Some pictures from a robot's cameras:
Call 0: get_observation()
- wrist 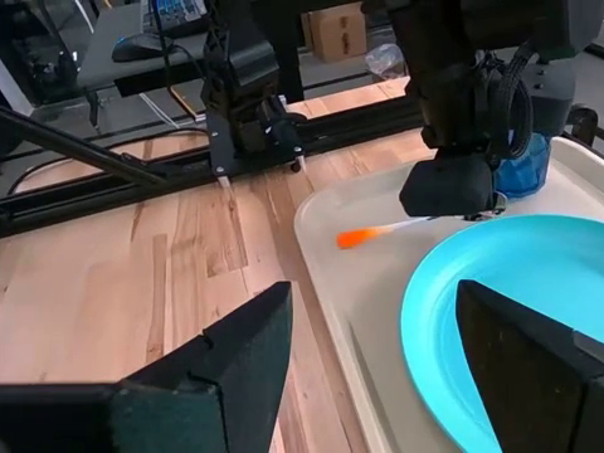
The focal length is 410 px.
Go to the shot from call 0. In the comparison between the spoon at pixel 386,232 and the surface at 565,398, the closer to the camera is the surface at 565,398.
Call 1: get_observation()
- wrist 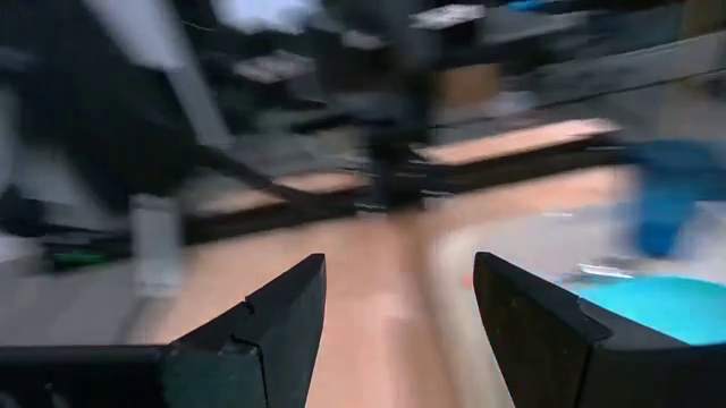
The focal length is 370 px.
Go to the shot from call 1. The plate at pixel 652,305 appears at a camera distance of 34.0 centimeters.
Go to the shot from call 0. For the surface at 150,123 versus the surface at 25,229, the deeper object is the surface at 150,123.
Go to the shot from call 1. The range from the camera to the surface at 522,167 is 59.4 centimeters.
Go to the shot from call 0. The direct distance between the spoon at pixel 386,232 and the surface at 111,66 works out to 67.1 centimeters.
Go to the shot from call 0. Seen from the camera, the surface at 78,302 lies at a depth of 43.7 centimeters.
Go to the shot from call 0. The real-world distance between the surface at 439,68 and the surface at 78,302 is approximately 40.8 centimeters.
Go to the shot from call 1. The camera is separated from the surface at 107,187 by 55.3 centimeters.
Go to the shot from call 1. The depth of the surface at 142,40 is 46.3 centimeters.
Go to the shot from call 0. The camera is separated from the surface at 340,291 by 38.6 centimeters.
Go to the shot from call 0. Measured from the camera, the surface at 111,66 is 81.5 centimeters away.
